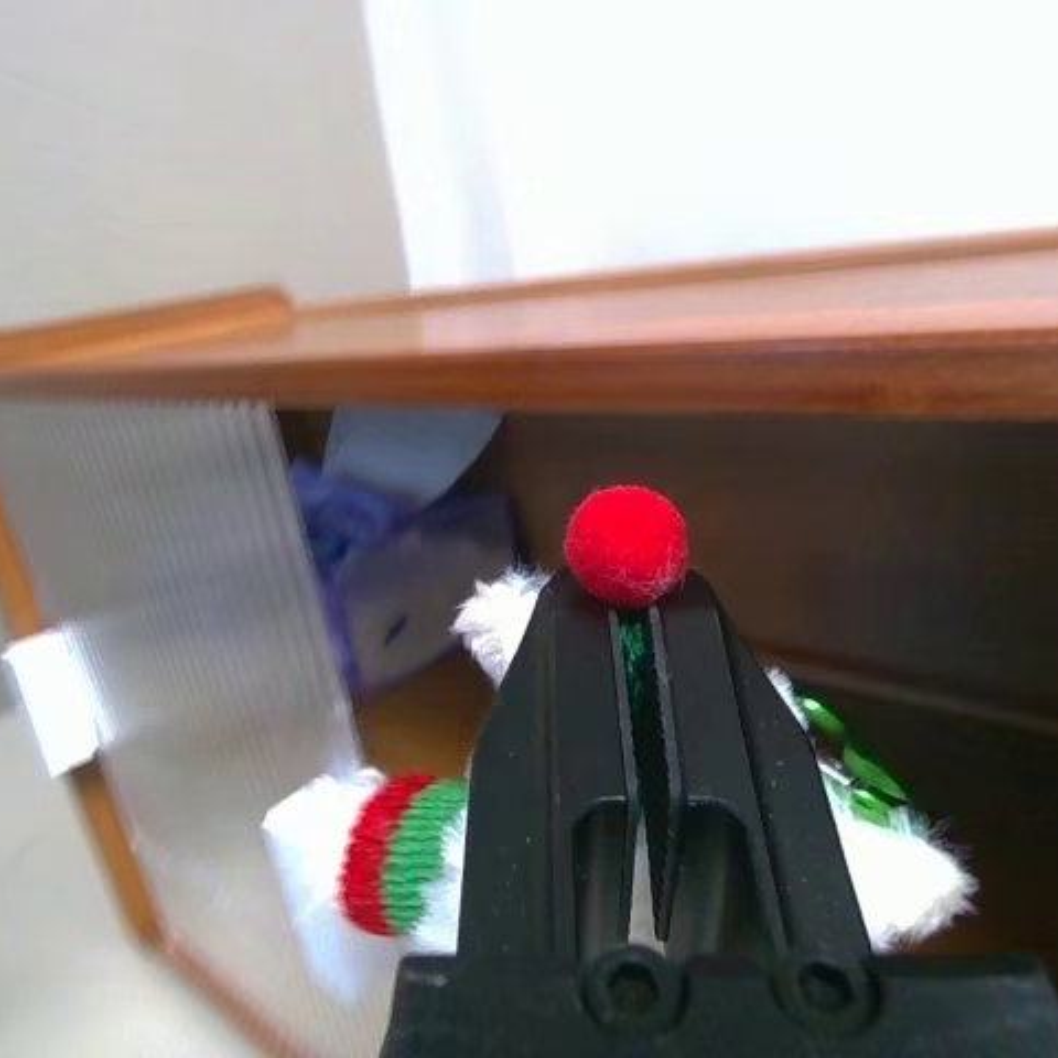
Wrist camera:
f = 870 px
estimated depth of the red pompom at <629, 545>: 8.9 centimetres
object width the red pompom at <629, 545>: 1.3 centimetres
